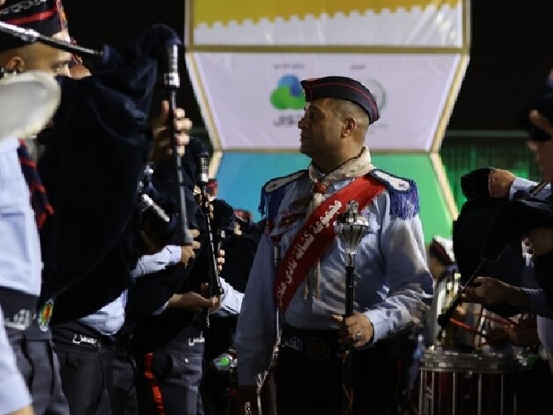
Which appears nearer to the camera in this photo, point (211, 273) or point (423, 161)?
point (211, 273)

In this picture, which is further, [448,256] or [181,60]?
[181,60]

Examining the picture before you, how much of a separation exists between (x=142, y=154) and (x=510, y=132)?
1771 cm

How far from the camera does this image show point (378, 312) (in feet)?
17.2

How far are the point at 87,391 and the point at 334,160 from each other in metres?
1.56

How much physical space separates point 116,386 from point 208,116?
23.8ft

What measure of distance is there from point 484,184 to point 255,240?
9.53 feet

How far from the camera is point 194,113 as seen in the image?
21110 millimetres

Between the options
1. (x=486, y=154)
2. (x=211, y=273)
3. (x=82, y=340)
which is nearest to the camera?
(x=82, y=340)

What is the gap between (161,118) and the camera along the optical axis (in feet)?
11.0

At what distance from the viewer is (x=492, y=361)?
657 centimetres

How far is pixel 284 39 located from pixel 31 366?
360 inches

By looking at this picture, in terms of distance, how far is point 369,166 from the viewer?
5.68 metres

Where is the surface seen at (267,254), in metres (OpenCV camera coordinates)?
(-0.04, 0.19, 5.67)

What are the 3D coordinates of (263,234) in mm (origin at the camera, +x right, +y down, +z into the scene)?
(-55, 113, 5770)

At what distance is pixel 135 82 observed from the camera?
316cm

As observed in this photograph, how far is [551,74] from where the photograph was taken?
11.3 ft

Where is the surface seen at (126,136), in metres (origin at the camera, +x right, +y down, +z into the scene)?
(-0.34, -0.16, 3.17)

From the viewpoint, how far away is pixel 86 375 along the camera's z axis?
4.62m

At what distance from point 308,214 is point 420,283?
1.73 ft

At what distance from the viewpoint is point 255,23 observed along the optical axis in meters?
12.0

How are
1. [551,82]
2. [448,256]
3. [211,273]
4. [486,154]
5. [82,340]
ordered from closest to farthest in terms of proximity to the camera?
[551,82]
[82,340]
[211,273]
[448,256]
[486,154]

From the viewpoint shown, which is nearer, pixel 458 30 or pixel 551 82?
pixel 551 82
